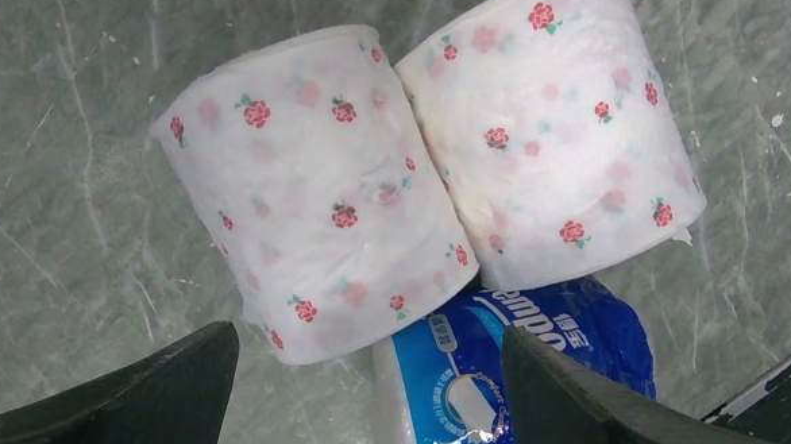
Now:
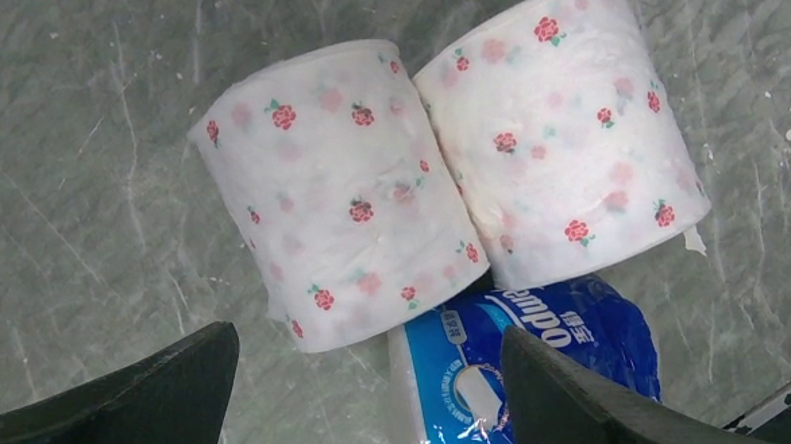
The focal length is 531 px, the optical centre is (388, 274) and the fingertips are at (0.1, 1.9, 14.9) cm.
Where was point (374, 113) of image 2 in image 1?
[356, 107]
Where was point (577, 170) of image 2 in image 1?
[572, 168]
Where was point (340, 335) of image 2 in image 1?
[324, 348]
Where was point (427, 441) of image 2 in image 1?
out of view
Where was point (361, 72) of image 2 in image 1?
[340, 62]
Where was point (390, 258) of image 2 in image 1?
[377, 266]
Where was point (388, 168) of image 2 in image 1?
[372, 168]
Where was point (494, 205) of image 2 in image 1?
[484, 204]
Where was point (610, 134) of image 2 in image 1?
[608, 129]
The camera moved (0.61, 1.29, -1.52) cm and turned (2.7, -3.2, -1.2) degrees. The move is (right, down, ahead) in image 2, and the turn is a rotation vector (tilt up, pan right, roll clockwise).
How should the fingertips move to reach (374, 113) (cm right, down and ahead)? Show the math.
Same point in image 1: (356, 107)
Lens distortion: small
Corrected for the turn = (356, 107) rotated by (-2.7, 3.2, 1.2) degrees = (389, 134)
Parallax in y = 134 − 113 = 21 px
Pixels from centre = 134 − 274 = -140 px
Depth = (focal length × move down − pixels from centre × move ahead) / parallax = (531 × 1.29 − (-140) × (-1.52)) / 21 = (684.99 − 212.8) / 21 = 472.19 / 21 = 22.5 cm
Right of the camera = (x − centre x) × depth / focal length = (374 − 388) × 22.5 / 531 = -0.6 cm
Down from the camera = (y − centre y) × depth / focal length = (113 − 274) × 22.5 / 531 = -6.8 cm
From the fingertips = (right, down, depth) − fingertips = (-0.6, -6.8, 22.5) − (0.1, 1.9, 14.9) = (-0.7, -8.7, 7.6) cm
Would the fingertips close on that exact spot? no
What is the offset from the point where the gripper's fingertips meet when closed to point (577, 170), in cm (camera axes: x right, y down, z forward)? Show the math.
Same point in image 1: (572, 168)
Lens distortion: small
Corrected for the turn = (572, 168) rotated by (-2.7, 3.2, 1.2) degrees = (606, 196)
Parallax in x = 606 − 577 = 29 px
Pixels from centre = 606 − 388 = 218 px
Depth = (focal length × move right − pixels from centre × move ahead) / parallax = (531 × 0.61 − 218 × (-1.52)) / 29 = (323.91 − (-331.36)) / 29 = 655.27 / 29 = 22.6 cm
Right of the camera = (x − centre x) × depth / focal length = (577 − 388) × 22.6 / 531 = 8.0 cm
Down from the camera = (y − centre y) × depth / focal length = (170 − 274) × 22.6 / 531 = -4.4 cm
From the fingertips = (right, down, depth) − fingertips = (8.0, -4.4, 22.6) − (0.1, 1.9, 14.9) = (7.9, -6.3, 7.7) cm
Would the fingertips close on that exact spot? no
